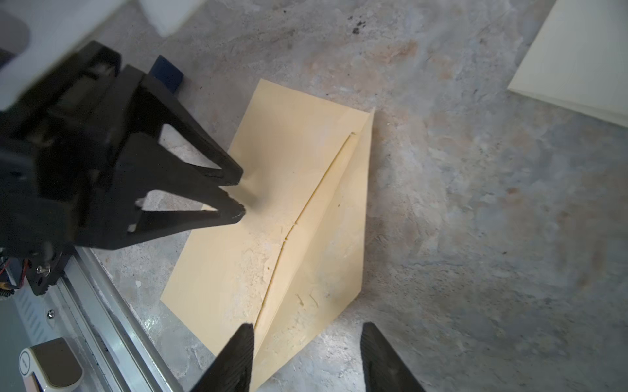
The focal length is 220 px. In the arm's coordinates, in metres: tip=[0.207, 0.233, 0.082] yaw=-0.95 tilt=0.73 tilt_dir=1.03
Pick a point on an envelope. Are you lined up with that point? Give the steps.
Envelope: at (271, 271)
Where the gripper would land if lowered straight down: (328, 309)
Gap right in the picture ≈ -0.049 m
Gap up in the picture ≈ 0.020 m
Picture right, in the arm's axes = (cos(yaw), sin(yaw)) = (cos(-0.95), sin(-0.95)) = (0.582, -0.813)
Picture up, in the arm's axes = (-sin(yaw), cos(yaw)) = (0.813, 0.582)
Move = gap right · picture right + gap up · picture up = -0.049 · (0.582, -0.813) + 0.020 · (0.813, 0.582) = (-0.012, 0.051) m
Goal = tip + move = (0.207, 0.233) + (-0.012, 0.051) = (0.195, 0.284) m
Length of the move = √((-0.012)² + 0.051²) = 0.052 m
Lined up (within 0.02 m)? 0.052 ≥ 0.02, so no
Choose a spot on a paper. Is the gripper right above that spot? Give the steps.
Paper: at (548, 76)
Where the gripper would land if lowered straight down: (328, 309)
Gap right in the picture ≈ 0.138 m
Gap up in the picture ≈ 0.131 m
Picture right, in the arm's axes = (cos(yaw), sin(yaw)) = (cos(-0.95), sin(-0.95)) = (0.582, -0.813)
Picture up, in the arm's axes = (-sin(yaw), cos(yaw)) = (0.813, 0.582)
Move = gap right · picture right + gap up · picture up = 0.138 · (0.582, -0.813) + 0.131 · (0.813, 0.582) = (0.187, -0.036) m
Goal = tip + move = (0.207, 0.233) + (0.187, -0.036) = (0.394, 0.197) m
Length of the move = √(0.187² + (-0.036)²) = 0.190 m
Lined up (within 0.02 m)? 0.190 ≥ 0.02, so no
